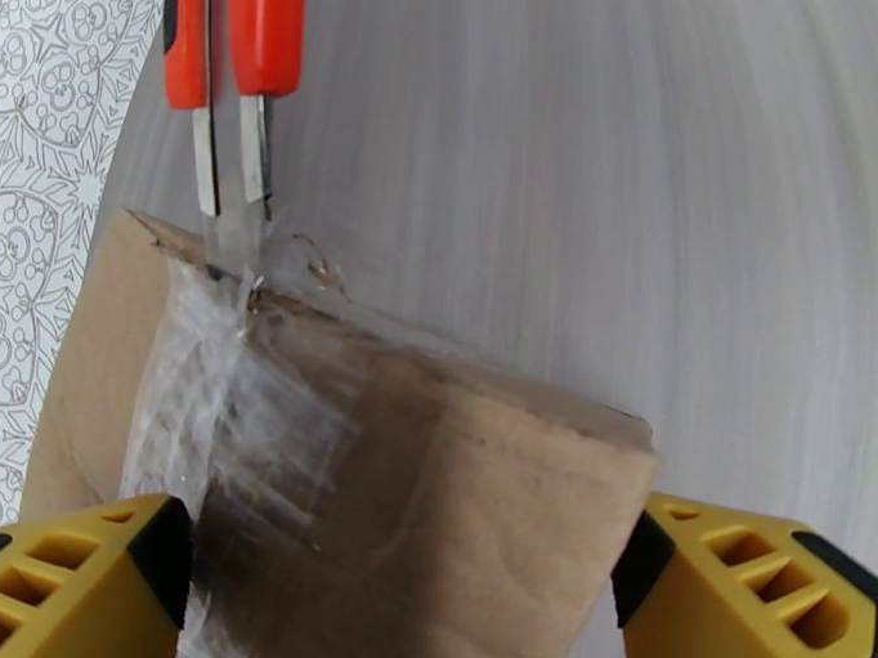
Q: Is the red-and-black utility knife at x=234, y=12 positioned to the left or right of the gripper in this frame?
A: left
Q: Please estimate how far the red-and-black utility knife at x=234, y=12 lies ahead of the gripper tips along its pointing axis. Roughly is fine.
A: 3 cm
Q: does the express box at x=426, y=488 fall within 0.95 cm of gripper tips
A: no
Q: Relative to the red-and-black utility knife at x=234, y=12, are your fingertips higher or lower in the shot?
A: lower
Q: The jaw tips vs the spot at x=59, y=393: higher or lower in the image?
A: lower
